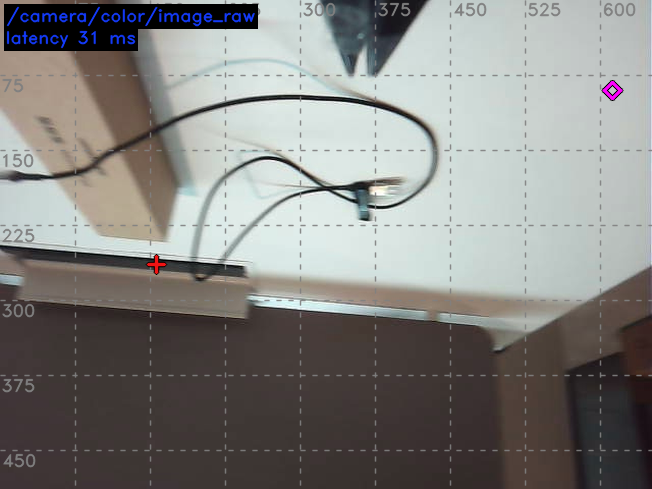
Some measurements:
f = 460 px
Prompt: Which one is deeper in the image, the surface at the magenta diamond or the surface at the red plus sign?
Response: From the camera's viewpoint, the farther of the surface at the red plus sign and the surface at the magenta diamond is the surface at the red plus sign.

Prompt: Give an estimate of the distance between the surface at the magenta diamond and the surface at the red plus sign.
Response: From the surface at the magenta diamond to the surface at the red plus sign it is 24 inches.

